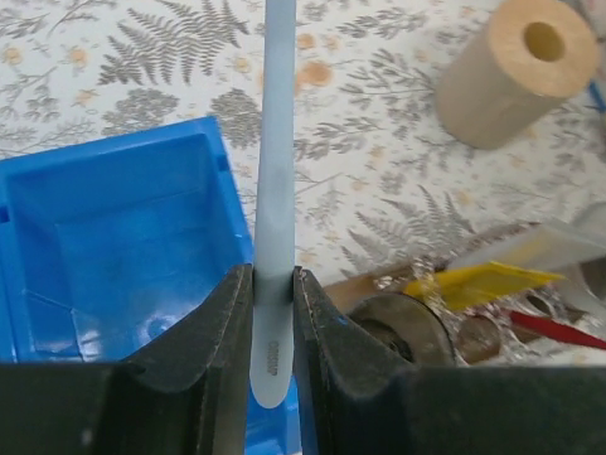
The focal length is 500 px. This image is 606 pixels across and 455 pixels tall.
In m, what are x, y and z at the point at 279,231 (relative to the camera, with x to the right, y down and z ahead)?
(-0.007, 0.001, 0.137)

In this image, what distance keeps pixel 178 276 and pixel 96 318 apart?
7.3 cm

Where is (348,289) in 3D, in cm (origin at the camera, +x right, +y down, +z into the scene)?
(3.8, 5.2, 41.8)

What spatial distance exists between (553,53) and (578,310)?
228 mm

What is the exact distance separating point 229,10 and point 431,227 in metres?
0.30

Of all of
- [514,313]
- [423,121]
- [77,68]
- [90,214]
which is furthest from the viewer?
[423,121]

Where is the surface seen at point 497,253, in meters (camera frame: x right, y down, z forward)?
(0.128, 0.017, 0.332)

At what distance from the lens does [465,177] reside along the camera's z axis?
50.3 centimetres

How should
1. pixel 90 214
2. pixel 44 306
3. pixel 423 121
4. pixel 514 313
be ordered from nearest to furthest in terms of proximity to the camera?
pixel 44 306
pixel 514 313
pixel 90 214
pixel 423 121

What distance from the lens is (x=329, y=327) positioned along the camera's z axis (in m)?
0.10

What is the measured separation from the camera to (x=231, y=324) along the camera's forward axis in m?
0.10

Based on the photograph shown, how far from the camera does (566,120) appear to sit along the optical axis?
0.55 meters

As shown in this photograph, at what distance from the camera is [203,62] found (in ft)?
1.56

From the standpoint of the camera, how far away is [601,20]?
0.52 metres

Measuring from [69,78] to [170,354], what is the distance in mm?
441

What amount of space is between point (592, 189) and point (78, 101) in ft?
1.72

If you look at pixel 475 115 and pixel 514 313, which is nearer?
pixel 514 313

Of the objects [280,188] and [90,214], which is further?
[90,214]

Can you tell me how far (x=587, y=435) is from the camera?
3.2 cm

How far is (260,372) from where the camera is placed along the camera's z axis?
0.14 m

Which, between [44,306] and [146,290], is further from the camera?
[146,290]

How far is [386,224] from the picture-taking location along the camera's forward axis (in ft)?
1.54

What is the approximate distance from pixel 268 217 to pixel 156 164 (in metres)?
0.24
